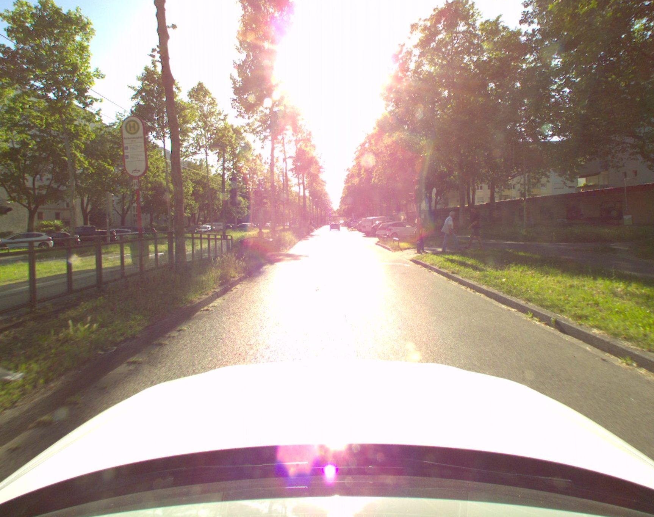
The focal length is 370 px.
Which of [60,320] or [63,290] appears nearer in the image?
[60,320]

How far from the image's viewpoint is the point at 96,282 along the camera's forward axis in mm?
6358

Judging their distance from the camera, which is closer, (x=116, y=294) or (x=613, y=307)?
(x=613, y=307)

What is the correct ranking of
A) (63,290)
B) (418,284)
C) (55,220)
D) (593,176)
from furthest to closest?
(55,220) → (593,176) → (418,284) → (63,290)

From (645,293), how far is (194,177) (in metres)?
73.4

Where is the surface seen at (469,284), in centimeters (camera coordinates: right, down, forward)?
(330, 56, 864)

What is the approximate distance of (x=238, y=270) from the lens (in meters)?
10.3

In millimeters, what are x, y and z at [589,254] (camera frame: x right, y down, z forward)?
(8474, -148, 11920)

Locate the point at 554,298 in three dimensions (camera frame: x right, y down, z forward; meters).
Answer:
(3.73, 0.63, 6.12)

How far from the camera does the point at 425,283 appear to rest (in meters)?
9.04

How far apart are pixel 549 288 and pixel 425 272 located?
424 centimetres

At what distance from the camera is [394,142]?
109 feet

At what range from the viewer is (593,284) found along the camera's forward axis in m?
6.96

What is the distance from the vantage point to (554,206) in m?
48.5

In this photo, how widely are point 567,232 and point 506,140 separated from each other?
1033 cm

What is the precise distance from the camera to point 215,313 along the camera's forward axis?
6.34 meters

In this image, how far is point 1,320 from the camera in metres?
4.59

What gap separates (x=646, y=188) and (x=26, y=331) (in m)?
43.4

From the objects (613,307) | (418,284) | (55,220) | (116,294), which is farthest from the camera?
(55,220)

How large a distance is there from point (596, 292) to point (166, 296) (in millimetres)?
7332

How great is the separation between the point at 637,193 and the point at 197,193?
6595 centimetres

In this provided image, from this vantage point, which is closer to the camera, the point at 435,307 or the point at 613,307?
the point at 613,307

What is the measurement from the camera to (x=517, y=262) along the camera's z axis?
9604 mm
